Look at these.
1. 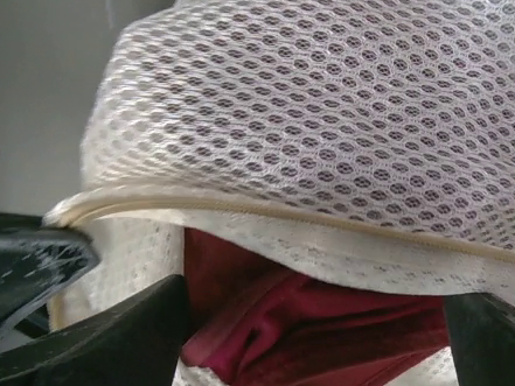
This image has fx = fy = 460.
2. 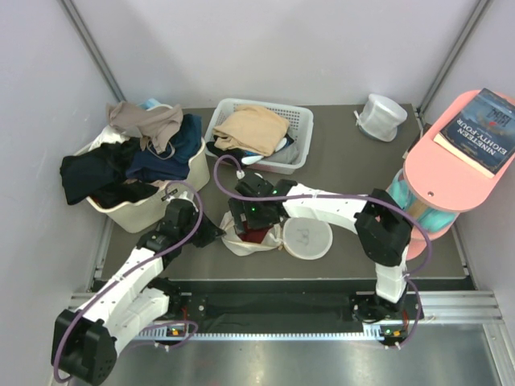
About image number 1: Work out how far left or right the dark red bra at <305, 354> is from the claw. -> Left by 3mm.
